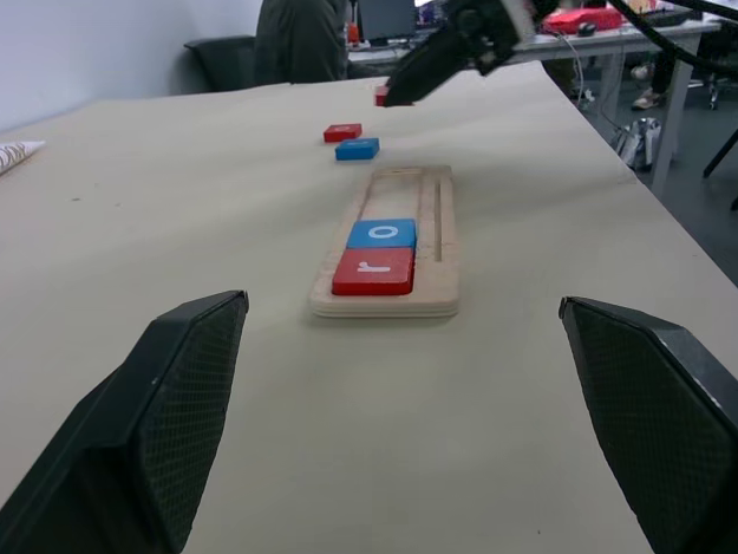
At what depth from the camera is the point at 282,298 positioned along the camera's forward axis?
7.95 inches

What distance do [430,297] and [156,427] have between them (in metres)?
0.13

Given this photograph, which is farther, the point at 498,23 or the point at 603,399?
the point at 498,23

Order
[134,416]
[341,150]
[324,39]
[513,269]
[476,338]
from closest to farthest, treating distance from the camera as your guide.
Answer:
[134,416] < [476,338] < [513,269] < [341,150] < [324,39]

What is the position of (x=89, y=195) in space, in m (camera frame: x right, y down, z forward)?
(-0.218, -0.063, 0.358)

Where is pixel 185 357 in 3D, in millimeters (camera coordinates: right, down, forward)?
(-27, 12, 69)

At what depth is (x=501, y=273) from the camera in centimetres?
20.2

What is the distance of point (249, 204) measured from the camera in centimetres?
30.2

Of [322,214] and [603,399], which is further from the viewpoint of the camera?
[322,214]

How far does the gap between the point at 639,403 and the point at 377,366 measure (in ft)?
0.31

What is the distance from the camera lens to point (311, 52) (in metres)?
0.90

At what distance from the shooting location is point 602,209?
0.25m

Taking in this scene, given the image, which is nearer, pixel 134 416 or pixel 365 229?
pixel 134 416

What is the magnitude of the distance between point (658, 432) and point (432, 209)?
0.19 meters

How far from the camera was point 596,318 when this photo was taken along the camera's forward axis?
8.7cm

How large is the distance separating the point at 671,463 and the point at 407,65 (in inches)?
11.95

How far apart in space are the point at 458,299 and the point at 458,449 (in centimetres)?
6.8

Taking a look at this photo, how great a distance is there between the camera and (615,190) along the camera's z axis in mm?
265

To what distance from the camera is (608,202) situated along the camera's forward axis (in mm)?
253

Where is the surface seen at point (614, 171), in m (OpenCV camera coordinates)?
(0.154, -0.066, 0.288)

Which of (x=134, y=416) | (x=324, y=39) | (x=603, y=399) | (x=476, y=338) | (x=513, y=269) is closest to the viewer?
(x=134, y=416)

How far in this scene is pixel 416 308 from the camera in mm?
180

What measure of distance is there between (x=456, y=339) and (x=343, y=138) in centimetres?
28.9
